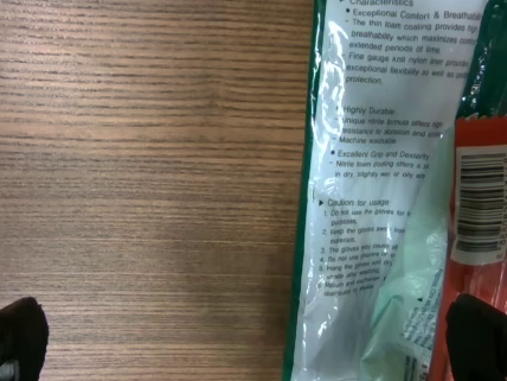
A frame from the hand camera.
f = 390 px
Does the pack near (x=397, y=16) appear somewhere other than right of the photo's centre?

No.

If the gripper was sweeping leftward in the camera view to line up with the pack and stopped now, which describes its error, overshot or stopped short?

Overshot.

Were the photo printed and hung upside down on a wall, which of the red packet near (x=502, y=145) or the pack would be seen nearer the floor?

The pack.

